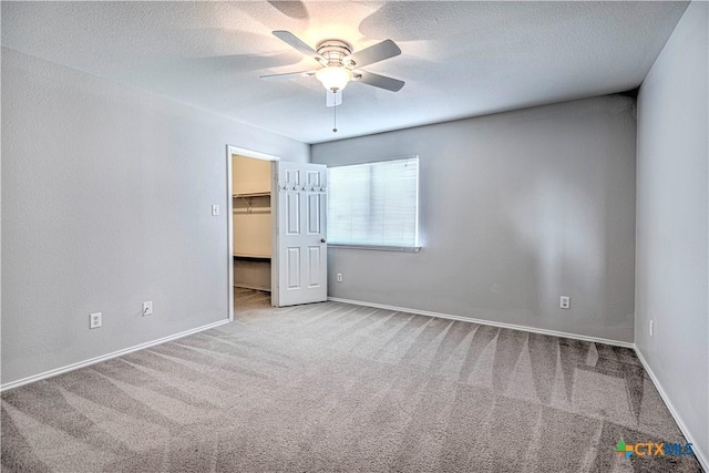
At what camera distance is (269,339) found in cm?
337

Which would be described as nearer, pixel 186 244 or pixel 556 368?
pixel 556 368

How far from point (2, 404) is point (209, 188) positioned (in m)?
2.38

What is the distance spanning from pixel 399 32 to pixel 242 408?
2.63 meters

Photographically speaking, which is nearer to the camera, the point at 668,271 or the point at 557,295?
the point at 668,271

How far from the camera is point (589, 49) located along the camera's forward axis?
2.37 m

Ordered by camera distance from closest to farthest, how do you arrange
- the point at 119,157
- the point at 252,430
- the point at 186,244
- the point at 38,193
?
1. the point at 252,430
2. the point at 38,193
3. the point at 119,157
4. the point at 186,244

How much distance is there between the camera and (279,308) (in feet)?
15.0

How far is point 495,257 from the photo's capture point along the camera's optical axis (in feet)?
12.5

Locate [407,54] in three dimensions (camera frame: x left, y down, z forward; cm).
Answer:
(-39, -134, 247)

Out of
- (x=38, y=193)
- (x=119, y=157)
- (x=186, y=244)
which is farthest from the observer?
(x=186, y=244)

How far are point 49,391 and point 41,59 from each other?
2.40 metres

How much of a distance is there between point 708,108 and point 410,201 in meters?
2.90

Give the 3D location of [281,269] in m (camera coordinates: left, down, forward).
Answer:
(1.00, 0.46, 4.60)

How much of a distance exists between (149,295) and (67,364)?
30.8 inches

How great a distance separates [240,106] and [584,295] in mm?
4040

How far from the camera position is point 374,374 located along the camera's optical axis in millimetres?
2590

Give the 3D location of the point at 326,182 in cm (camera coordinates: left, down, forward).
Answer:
(43, -82, 503)

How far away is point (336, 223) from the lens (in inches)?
199

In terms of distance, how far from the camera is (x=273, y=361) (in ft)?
9.31

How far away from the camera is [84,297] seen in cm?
276

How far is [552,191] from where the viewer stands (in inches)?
137

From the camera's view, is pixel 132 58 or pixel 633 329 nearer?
pixel 132 58
